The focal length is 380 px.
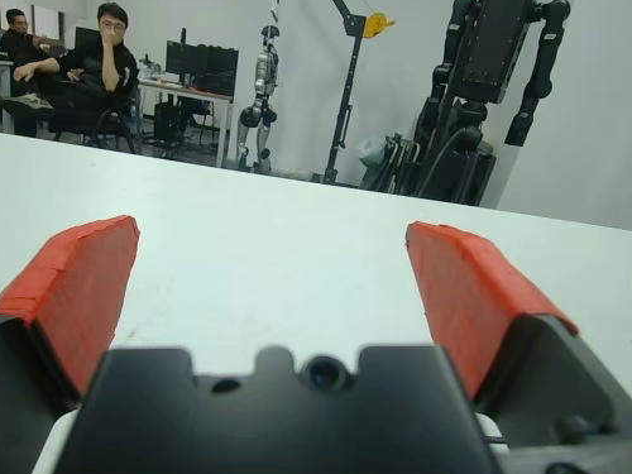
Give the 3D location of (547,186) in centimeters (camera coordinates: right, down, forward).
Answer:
(159.9, -34.4, 285.6)

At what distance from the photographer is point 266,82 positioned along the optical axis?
3376 millimetres

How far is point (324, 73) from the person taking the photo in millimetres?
3411

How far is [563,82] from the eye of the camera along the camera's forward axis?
2.721 meters

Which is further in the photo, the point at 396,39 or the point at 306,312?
the point at 396,39

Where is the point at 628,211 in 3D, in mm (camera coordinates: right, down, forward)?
(2135, -166, 2837)

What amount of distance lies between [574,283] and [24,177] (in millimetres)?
653

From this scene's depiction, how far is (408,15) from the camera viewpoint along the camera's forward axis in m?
3.279

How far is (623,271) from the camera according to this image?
51.5 centimetres

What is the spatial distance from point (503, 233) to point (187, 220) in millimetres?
454

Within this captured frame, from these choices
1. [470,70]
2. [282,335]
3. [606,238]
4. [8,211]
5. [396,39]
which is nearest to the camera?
[282,335]

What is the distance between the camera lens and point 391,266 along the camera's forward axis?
1.272ft

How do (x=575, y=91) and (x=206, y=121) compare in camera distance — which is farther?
(x=206, y=121)

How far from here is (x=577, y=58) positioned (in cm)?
268.0

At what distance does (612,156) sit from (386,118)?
162.8 cm

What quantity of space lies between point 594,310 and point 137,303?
400 millimetres

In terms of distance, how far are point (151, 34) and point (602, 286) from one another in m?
4.815

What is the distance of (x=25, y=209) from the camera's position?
1.161 ft

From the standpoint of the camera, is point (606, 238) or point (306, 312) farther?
point (606, 238)

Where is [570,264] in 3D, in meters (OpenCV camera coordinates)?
(0.310, 0.035, 0.499)

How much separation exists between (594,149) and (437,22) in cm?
152.4

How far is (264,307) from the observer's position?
26.8 centimetres

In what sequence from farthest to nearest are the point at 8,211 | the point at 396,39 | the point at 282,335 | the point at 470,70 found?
the point at 396,39 → the point at 470,70 → the point at 8,211 → the point at 282,335
